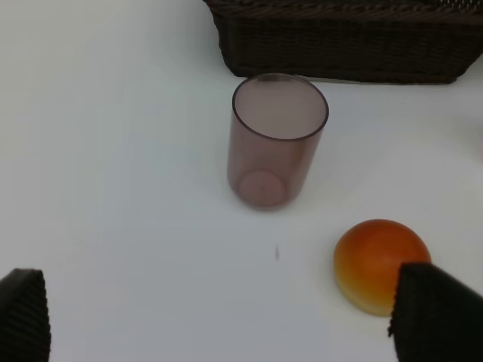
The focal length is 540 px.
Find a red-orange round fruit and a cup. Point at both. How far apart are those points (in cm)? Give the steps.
Red-orange round fruit: pixel (371, 252), depth: about 38.8 cm
Cup: pixel (279, 110), depth: about 43.5 cm
Gap in the image plane: about 11.8 cm
Depth gap = 43.5 - 38.8 = 4.7 cm
Distance = sqrt(gap in the image plane^2 + depth gap^2) = sqrt(11.8^2 + 4.7^2) = 12.7 cm
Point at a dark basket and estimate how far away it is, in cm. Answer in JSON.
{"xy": [373, 7], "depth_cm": 47.0}
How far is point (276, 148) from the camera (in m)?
0.384
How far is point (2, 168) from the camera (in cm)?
47.5
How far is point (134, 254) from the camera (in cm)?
42.6
